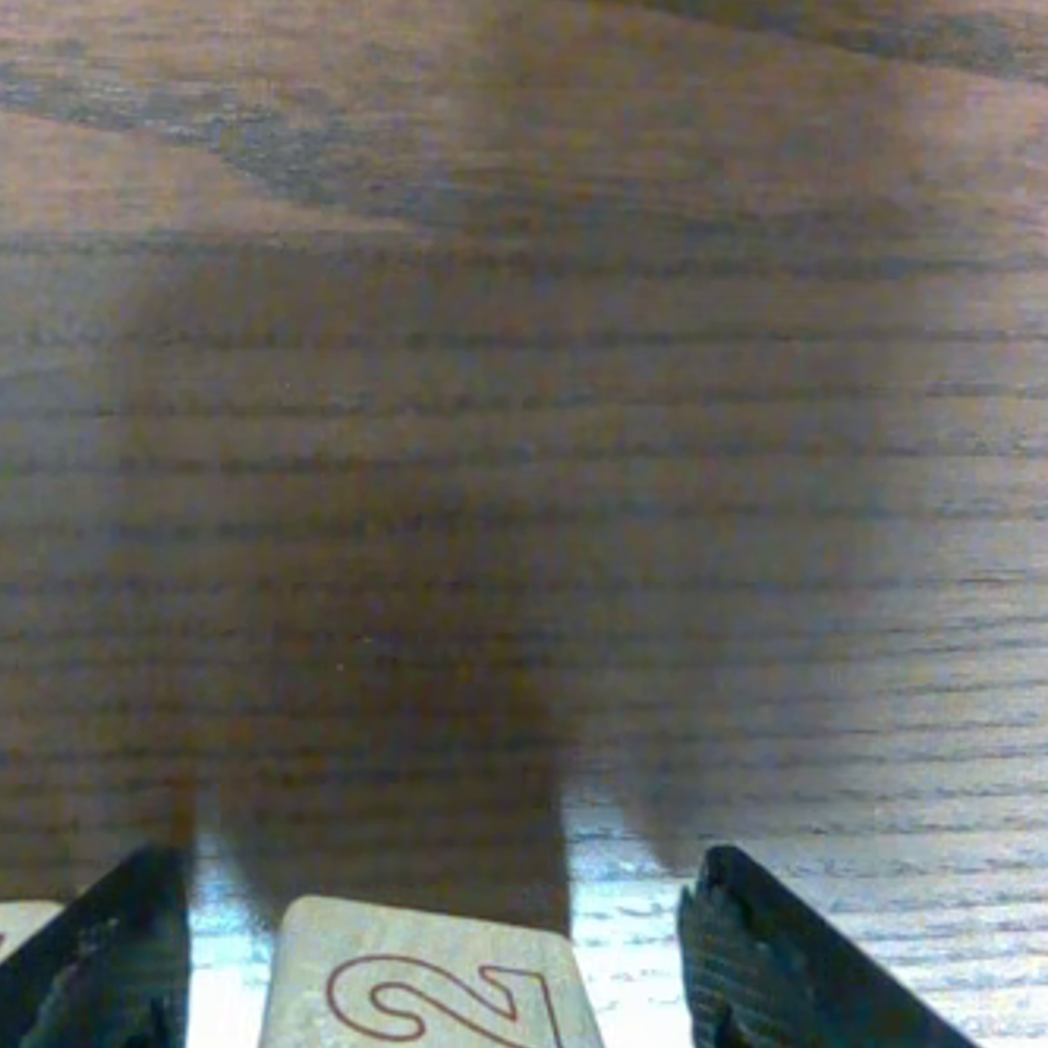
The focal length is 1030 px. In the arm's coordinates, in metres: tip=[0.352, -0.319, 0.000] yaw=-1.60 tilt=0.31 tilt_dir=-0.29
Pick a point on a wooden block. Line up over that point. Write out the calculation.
Wooden block: at (432, 1014)
Going straight down, the gripper lands at: (420, 907)
Error right in the picture ≈ 0.000 m
Error up in the picture ≈ -0.004 m
Picture right, in the arm's axes = (cos(yaw), sin(yaw)) = (cos(-1.60), sin(-1.60)) = (-0.029, -1.000)
Picture up, in the arm's axes = (-sin(yaw), cos(yaw)) = (1.000, -0.029)
Move = error right × picture right + error up × picture up = 0.000 × (-0.029, -1.000) + (-0.004) × (1.000, -0.029) = (-0.004, 0.000) m
Goal = tip + move = (0.352, -0.319) + (-0.004, 0.000) = (0.348, -0.319) m
Length of the move = √((-0.004)² + 0.000²) = 0.004 m
Lined up before the move (within 0.02 m)? 0.004 < 0.02, so yes
